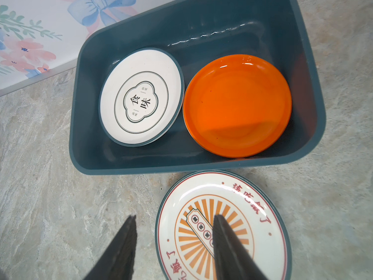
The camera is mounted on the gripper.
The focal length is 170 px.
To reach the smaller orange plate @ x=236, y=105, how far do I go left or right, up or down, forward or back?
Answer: Right: 10.6 cm, up: 0.4 cm and forward: 18.3 cm.
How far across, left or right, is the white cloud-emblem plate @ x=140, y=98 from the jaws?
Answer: Left: 5.2 cm.
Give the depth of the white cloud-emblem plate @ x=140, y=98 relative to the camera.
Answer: ~31.6 cm.
